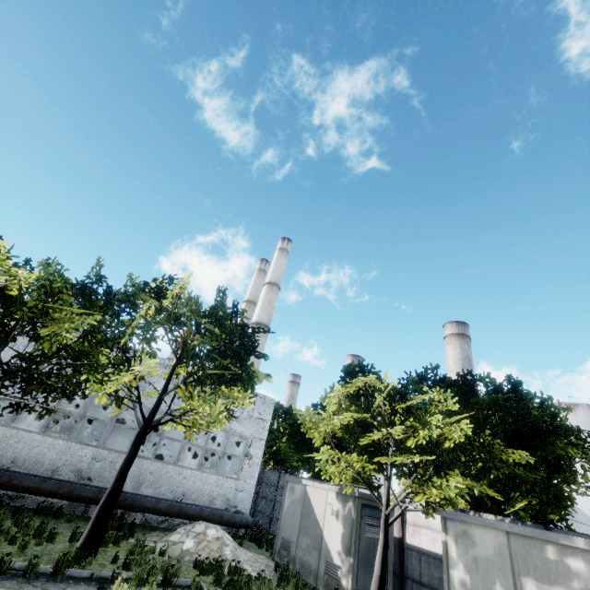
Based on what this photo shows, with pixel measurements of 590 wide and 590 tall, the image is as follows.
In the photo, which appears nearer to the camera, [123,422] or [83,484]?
[83,484]

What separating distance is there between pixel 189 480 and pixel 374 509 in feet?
34.4

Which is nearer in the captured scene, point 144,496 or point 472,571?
point 472,571

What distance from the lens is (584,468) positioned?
482 inches

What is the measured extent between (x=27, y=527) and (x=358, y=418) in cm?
1181

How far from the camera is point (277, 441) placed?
30.8 meters

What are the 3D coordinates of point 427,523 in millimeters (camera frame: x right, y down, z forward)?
(5655, 9753, 12609)

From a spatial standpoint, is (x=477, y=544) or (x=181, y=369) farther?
(x=181, y=369)

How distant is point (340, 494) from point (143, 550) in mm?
7371

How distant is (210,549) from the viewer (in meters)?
11.7

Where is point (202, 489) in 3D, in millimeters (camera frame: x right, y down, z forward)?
(-5280, 11112, 16812)

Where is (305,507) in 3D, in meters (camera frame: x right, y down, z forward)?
(0.49, 9.86, 13.70)

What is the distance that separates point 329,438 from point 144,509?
30.6ft

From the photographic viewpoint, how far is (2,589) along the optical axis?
650 centimetres

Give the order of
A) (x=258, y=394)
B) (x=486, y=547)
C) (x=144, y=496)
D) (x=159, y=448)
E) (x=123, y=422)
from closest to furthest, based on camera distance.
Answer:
(x=486, y=547) → (x=144, y=496) → (x=258, y=394) → (x=159, y=448) → (x=123, y=422)

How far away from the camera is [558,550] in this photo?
6617 mm

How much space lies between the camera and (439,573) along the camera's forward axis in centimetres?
1145

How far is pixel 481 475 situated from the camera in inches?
349

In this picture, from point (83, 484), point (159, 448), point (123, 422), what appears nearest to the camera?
point (83, 484)

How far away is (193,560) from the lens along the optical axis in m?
11.2

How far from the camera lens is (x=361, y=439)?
9305mm

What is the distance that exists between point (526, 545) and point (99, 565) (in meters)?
11.8

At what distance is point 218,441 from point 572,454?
2378cm
